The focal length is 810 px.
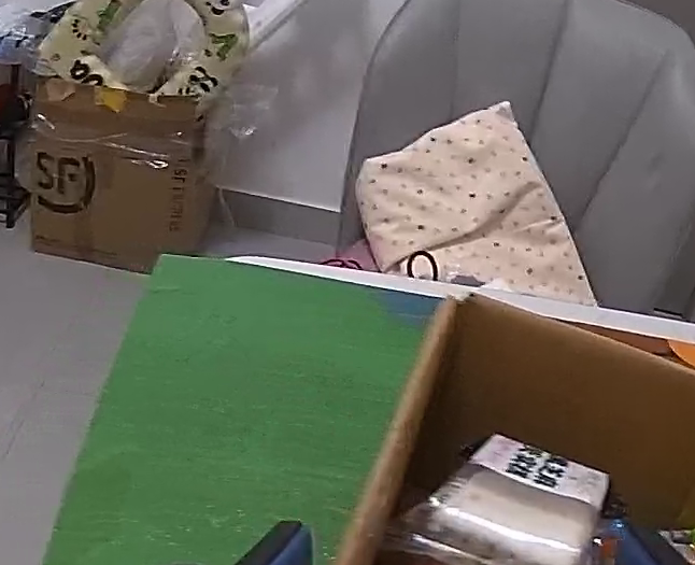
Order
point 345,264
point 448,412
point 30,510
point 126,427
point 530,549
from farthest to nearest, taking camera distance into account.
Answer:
point 30,510 → point 345,264 → point 126,427 → point 448,412 → point 530,549

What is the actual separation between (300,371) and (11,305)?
4.651ft

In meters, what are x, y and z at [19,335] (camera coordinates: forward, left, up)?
(1.570, 0.684, -0.097)

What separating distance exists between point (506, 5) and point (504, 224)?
304 millimetres

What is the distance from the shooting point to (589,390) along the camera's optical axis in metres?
0.31

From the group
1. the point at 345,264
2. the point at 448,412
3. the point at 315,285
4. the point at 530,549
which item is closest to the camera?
the point at 530,549

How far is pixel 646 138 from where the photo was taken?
1.01m

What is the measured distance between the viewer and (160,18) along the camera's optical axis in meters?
1.57

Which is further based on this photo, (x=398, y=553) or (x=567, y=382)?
(x=567, y=382)

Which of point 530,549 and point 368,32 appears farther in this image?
point 368,32

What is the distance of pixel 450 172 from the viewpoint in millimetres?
1009

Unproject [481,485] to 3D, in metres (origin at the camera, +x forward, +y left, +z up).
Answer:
(0.271, -0.046, -0.071)

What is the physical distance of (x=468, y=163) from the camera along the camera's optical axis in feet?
3.33

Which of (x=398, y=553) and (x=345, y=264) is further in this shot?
(x=345, y=264)

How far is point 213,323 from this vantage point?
44.5 cm

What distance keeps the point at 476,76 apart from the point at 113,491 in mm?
851

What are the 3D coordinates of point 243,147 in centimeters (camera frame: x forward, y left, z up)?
(196.1, 26.0, 33.2)

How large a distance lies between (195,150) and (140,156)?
119 millimetres

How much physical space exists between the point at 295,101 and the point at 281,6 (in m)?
0.34

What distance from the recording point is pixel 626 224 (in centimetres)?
102.7

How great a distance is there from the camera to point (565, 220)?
1087 mm

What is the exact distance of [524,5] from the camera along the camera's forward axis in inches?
40.97

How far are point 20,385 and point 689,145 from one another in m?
1.23
